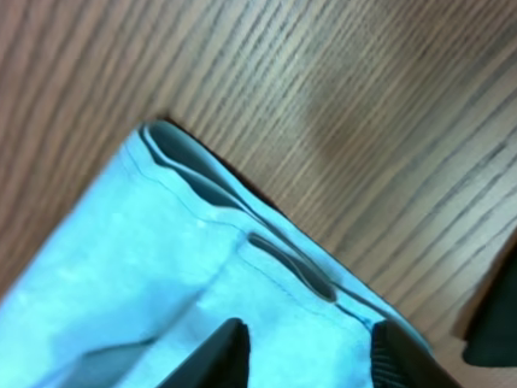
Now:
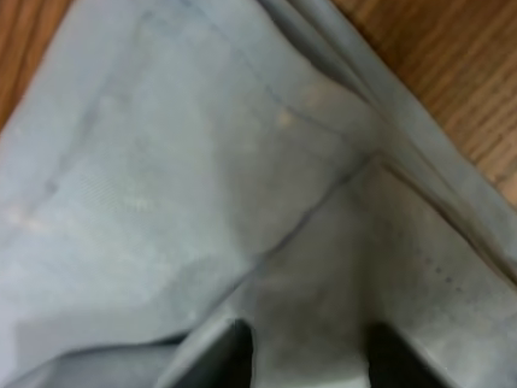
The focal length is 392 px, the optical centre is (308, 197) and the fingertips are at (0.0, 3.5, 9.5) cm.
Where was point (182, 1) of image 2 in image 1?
[147, 178]
